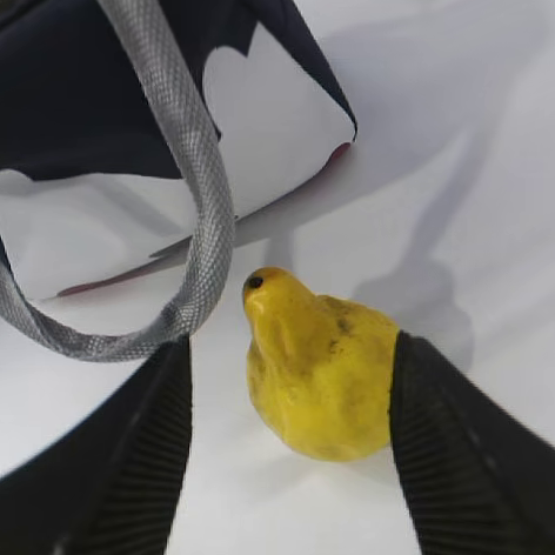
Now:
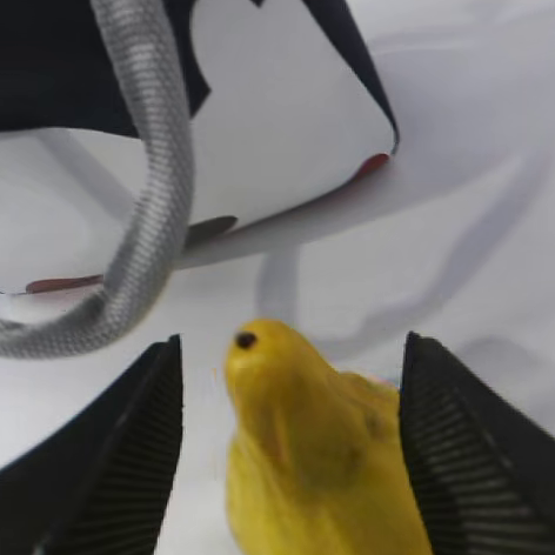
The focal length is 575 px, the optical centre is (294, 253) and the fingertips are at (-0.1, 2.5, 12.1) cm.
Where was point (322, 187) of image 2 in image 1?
[301, 179]
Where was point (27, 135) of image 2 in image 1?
[79, 184]
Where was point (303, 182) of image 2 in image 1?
[286, 178]
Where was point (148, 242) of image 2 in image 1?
[207, 267]
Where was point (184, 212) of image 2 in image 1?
[229, 241]
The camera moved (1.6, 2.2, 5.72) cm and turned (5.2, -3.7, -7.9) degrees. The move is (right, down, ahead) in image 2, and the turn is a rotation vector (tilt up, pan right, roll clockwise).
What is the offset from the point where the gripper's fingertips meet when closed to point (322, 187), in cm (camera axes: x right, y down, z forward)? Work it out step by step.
In image 1: (301, 179)
Lens distortion: small
Corrected for the turn = (301, 179) rotated by (-5.2, 3.7, 7.9) degrees = (344, 235)
Disparity in y = 235 - 187 = 48 px
Pixels from centre = 235 - 253 = -18 px
Depth = (focal length * move down - pixels from centre * move ahead) / disparity = (575 * 2.2 - (-18) * 5.72) / 48 = (1265 - (-102.96)) / 48 = 1367.96 / 48 = 28.5 cm
Right of the camera = (x - centre x) * depth / focal length = (322 - 294) * 28.5 / 575 = 1.4 cm
Down from the camera = (y - centre y) * depth / focal length = (187 - 253) * 28.5 / 575 = -3.3 cm
Offset = (right, down, depth) - fingertips = (1.4, -3.3, 28.5) - (-0.1, 2.5, 12.1) = (1.5, -5.8, 16.4) cm
Between the fingers? no
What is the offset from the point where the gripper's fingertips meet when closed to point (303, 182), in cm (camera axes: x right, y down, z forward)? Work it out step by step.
In image 1: (286, 178)
Lens distortion: small
Corrected for the turn = (286, 178) rotated by (-5.2, 3.7, 7.9) degrees = (330, 233)
Disparity in y = 233 - 182 = 51 px
Pixels from centre = 233 - 253 = -20 px
Depth = (focal length * move down - pixels from centre * move ahead) / disparity = (575 * 2.2 - (-20) * 5.72) / 51 = (1265 - (-114.4)) / 51 = 1379.4 / 51 = 27.0 cm
Right of the camera = (x - centre x) * depth / focal length = (303 - 294) * 27.0 / 575 = 0.4 cm
Down from the camera = (y - centre y) * depth / focal length = (182 - 253) * 27.0 / 575 = -3.3 cm
Offset = (right, down, depth) - fingertips = (0.4, -3.3, 27.0) - (-0.1, 2.5, 12.1) = (0.5, -5.8, 14.9) cm
Between the fingers? no
